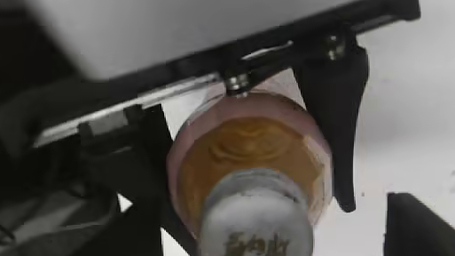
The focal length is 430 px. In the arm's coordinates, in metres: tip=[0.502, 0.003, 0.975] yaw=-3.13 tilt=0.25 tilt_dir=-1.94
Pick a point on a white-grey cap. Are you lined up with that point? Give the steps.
White-grey cap: at (254, 235)
Going straight down, the gripper lands at: (277, 229)
Error right in the image ~ -0.007 m
Error up in the image ~ 0.006 m
Image right, in the arm's axes = (cos(yaw), sin(yaw)) = (cos(-3.13), sin(-3.13)) = (-1.000, -0.012)
Image up, in the arm's axes = (-sin(yaw), cos(yaw)) = (0.012, -1.000)
Move = error right * image right + error up * image up = -0.007 * (-1.000, -0.012) + 0.006 * (0.012, -1.000) = (0.007, -0.006) m
Goal = tip + move = (0.502, 0.003) + (0.007, -0.006) = (0.509, -0.003) m
Length of the move = sqrt(0.007**2 + (-0.006)**2) = 0.009 m
Lined up (within 0.02 m)? 0.009 < 0.02, so yes
